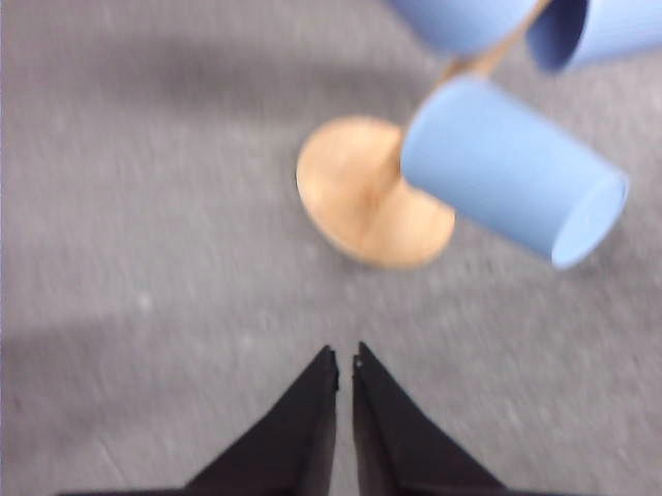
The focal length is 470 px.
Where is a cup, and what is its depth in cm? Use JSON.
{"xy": [479, 150], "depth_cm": 25.9}
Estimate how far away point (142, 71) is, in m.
0.392
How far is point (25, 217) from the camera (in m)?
0.304
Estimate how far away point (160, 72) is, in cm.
39.9
